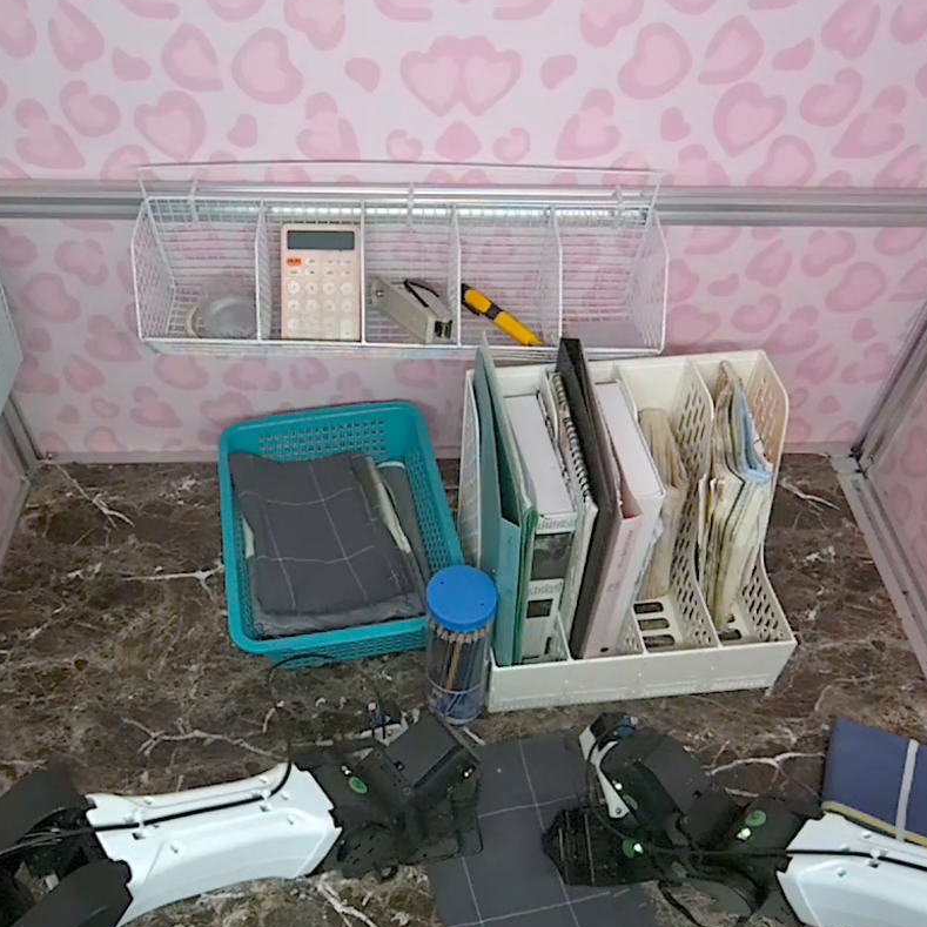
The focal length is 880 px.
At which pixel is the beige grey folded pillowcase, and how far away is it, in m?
(394, 482), 1.156 m
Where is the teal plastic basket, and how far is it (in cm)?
(270, 432), 114.0 cm
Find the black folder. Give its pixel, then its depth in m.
(597, 455), 0.803 m
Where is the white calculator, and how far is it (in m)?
(321, 267), 0.964 m
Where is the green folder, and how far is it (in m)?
(514, 525), 0.750 m
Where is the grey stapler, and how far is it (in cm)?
(427, 323), 90.6 cm
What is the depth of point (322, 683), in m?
1.01
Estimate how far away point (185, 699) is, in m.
1.00
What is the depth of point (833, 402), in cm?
121.6
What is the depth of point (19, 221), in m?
1.01
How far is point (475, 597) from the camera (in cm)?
82.7
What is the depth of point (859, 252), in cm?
104.5
